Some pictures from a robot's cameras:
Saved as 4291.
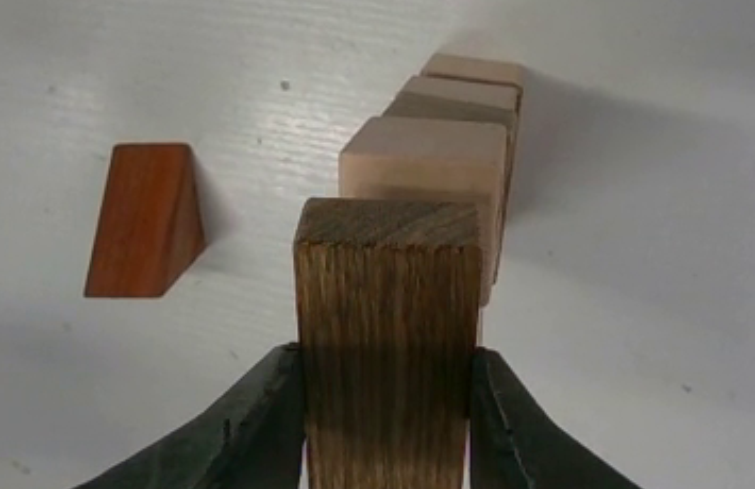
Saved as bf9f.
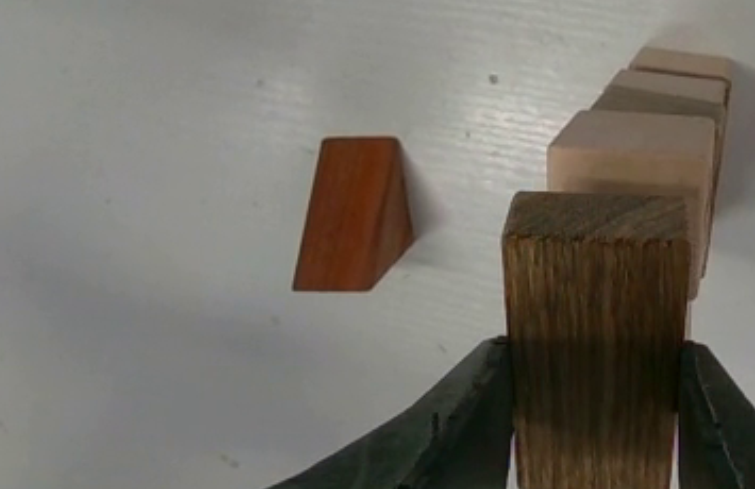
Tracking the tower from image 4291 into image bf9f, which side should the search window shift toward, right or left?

Right.

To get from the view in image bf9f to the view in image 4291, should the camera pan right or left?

Right.

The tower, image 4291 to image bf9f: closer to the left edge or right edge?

Right edge.

